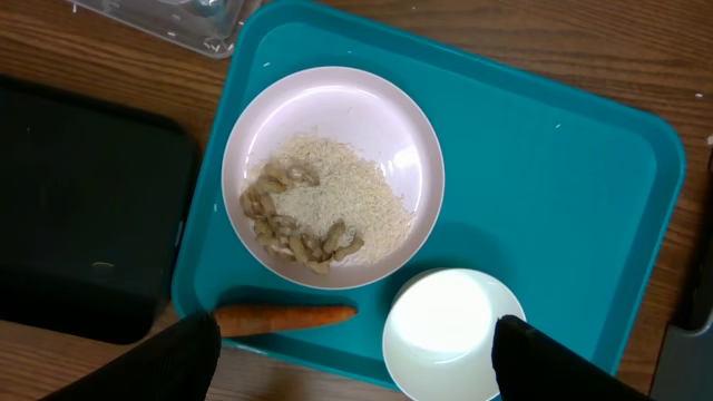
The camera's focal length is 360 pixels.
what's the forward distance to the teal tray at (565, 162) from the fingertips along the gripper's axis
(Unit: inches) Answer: Looks like 9.6 in.
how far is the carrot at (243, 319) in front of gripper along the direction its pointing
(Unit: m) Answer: 0.156 m along the approach axis.
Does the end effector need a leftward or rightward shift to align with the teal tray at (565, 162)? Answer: Hmm, right.
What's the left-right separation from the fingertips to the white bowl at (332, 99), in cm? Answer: Estimate: 2.1 cm left.
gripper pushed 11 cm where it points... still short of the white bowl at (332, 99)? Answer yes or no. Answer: yes
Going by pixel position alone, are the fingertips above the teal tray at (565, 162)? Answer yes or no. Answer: No.
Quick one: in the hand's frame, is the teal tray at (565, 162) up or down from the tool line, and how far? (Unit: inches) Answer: Go 1.6 in down.
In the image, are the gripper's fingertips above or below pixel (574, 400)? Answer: The gripper's fingertips appear above pixel (574, 400) in the image.
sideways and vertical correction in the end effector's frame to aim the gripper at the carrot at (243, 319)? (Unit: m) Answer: It's 0.094 m left and 0.148 m down.
